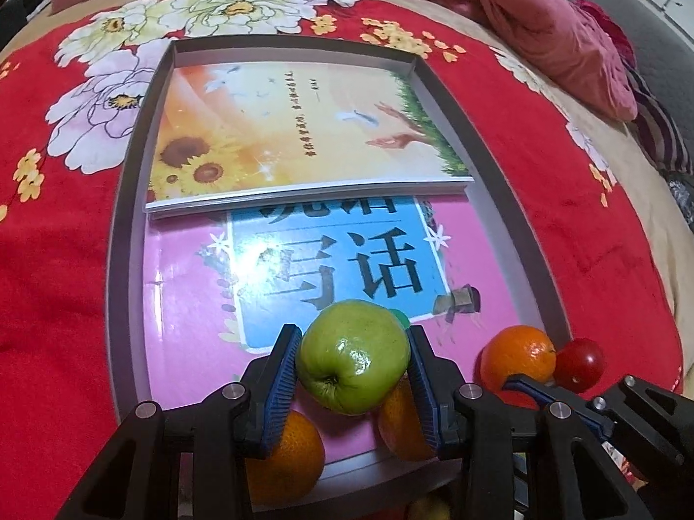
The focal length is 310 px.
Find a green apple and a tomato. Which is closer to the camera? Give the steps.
Green apple: pixel (352, 357), depth ≈ 8.9 cm
Tomato: pixel (579, 361), depth ≈ 11.6 cm
Compare the depths: 8.9 < 11.6
Answer: green apple
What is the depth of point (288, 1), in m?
0.265
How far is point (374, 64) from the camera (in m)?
0.236
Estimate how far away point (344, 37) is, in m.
0.254
